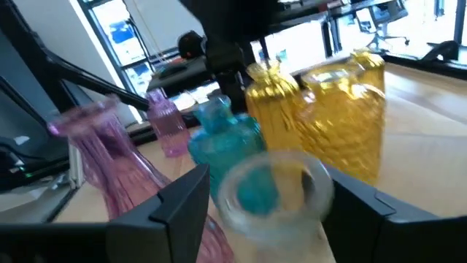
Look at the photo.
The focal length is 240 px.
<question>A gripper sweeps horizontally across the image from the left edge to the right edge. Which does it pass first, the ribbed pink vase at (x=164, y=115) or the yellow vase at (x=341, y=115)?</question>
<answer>The ribbed pink vase.</answer>
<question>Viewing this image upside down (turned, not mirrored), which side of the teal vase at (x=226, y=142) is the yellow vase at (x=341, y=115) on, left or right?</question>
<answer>Left.</answer>
